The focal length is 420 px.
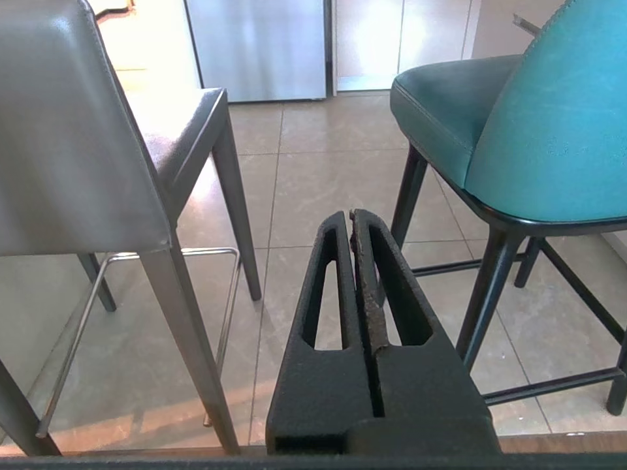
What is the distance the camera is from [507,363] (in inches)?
37.78

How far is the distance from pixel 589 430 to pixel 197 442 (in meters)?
0.795

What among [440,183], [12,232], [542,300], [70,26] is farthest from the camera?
[440,183]

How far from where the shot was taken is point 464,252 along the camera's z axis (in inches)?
49.88

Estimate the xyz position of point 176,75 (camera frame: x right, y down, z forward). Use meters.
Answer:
(-0.836, -0.977, 2.574)

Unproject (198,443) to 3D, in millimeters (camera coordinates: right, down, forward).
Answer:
(-234, 423, 848)

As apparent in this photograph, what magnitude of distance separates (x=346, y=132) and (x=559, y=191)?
1.519 meters

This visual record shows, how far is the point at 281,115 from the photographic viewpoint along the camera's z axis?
6.761ft

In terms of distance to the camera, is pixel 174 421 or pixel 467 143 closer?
pixel 467 143

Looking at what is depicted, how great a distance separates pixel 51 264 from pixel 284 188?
0.795 meters

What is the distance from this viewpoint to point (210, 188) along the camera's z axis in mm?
1592

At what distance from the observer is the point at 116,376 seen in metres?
0.973

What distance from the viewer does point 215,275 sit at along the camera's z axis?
48.42 inches

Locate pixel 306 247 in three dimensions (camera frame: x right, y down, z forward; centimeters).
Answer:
(-2.1, 4.0, 131.7)

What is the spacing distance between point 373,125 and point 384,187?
0.512 meters

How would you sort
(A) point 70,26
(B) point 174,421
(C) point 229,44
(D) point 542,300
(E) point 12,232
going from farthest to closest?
(C) point 229,44
(D) point 542,300
(B) point 174,421
(E) point 12,232
(A) point 70,26

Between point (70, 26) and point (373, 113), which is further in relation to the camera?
point (373, 113)

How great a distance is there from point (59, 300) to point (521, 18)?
179.9 centimetres

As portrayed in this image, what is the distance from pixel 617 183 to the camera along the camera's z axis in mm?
425

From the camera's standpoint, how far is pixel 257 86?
211.1 cm

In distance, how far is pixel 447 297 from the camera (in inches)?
44.51

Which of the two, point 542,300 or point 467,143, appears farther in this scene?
point 542,300

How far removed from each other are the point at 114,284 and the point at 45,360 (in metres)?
0.261
